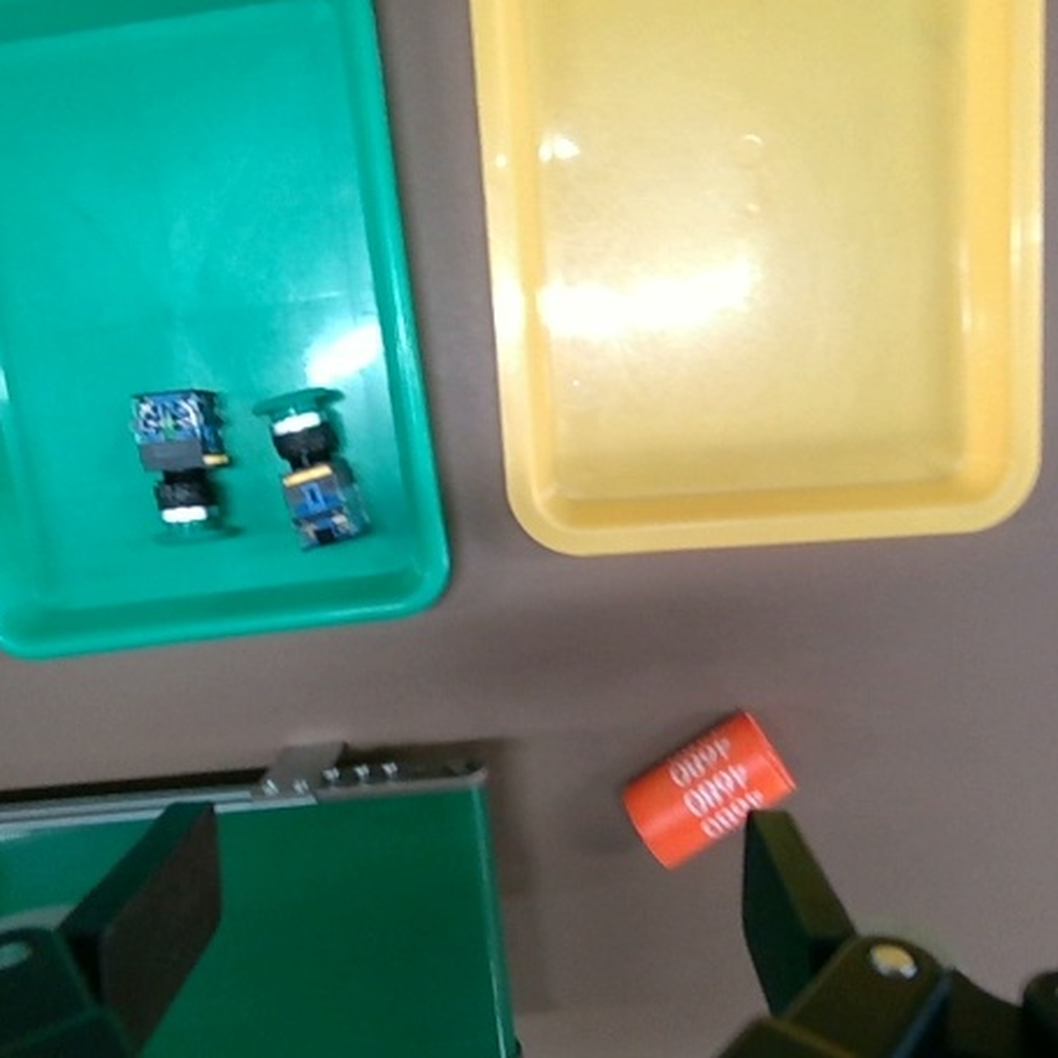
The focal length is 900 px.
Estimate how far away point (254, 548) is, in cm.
48.4
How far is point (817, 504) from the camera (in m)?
0.46
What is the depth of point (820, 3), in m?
0.44
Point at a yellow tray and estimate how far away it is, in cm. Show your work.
Position in the image: (766, 151)
Endpoints: (490, 249), (1040, 249)
Span in pixels = 1040 - 490 = 550 px
Physical span ≈ 26.7 cm
Distance from the camera = focal length * physical span / span in pixels = 900 * 26.7 / 550 = 43.7 cm
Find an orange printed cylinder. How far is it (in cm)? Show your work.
Position in the image: (694, 801)
Endpoints: (641, 833), (773, 747)
Span in pixels = sqrt((773 - 641)^2 + (833 - 747)^2) = 158 px
Physical span ≈ 8.2 cm
Distance from the camera = focal length * physical span / span in pixels = 900 * 8.2 / 158 = 46.7 cm
